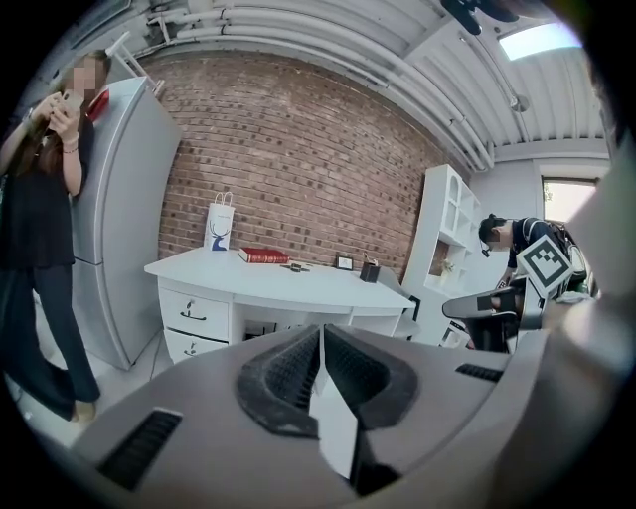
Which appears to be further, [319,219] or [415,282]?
[415,282]

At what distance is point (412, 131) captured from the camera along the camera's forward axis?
116.4 cm

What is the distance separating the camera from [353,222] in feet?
3.796

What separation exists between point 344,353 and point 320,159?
1182mm

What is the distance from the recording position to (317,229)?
1.088 meters

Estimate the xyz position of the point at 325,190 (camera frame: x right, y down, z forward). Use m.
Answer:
(0.057, -0.460, 1.050)

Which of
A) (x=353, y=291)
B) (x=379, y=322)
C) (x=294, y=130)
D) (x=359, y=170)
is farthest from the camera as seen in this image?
(x=359, y=170)

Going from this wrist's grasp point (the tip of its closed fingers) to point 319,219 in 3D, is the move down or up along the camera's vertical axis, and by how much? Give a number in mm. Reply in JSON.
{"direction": "up", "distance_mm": 301}

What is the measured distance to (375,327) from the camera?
2.780 feet

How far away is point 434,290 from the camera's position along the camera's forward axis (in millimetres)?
1015

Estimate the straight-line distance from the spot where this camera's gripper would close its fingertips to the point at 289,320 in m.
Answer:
1.038

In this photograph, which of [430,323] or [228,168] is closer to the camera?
[228,168]

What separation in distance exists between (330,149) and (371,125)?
504 mm

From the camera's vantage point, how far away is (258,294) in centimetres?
46.2

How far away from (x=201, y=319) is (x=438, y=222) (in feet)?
5.533

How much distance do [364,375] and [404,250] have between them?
1549 millimetres

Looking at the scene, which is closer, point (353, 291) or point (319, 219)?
point (353, 291)

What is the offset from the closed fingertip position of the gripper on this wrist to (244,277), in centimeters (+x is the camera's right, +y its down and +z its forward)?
(-29.6, 4.5, 44.8)

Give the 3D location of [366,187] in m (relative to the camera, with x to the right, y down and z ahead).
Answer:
(0.395, -0.535, 1.133)

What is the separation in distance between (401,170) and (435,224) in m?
0.586

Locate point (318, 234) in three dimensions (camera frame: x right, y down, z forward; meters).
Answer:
(0.006, -0.140, 1.098)

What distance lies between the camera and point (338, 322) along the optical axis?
2.383 feet

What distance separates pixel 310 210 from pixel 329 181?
26.3 centimetres

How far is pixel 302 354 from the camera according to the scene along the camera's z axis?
8.1cm

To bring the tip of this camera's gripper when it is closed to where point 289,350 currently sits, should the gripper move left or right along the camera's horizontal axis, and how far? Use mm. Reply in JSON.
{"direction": "left", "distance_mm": 23}

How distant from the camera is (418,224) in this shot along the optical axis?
1274 millimetres

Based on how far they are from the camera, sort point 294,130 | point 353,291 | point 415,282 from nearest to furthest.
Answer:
point 353,291, point 294,130, point 415,282
